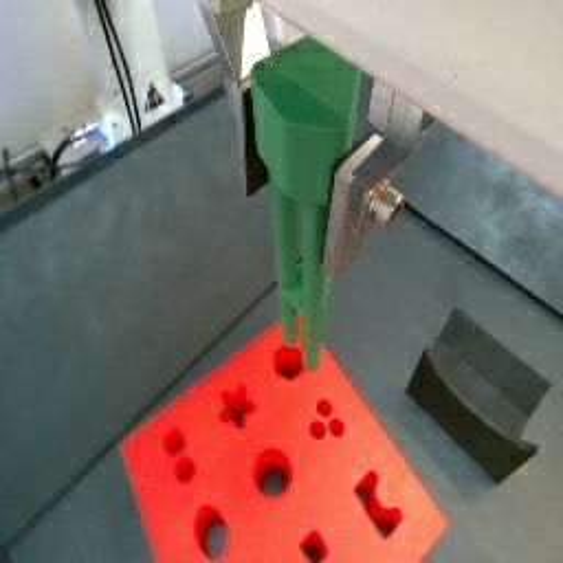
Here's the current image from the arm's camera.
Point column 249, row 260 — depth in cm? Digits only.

49.0

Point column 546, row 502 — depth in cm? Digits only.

36.7

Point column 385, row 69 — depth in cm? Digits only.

7.7

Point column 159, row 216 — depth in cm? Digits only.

42.6

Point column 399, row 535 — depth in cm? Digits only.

31.0

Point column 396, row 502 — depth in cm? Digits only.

32.3

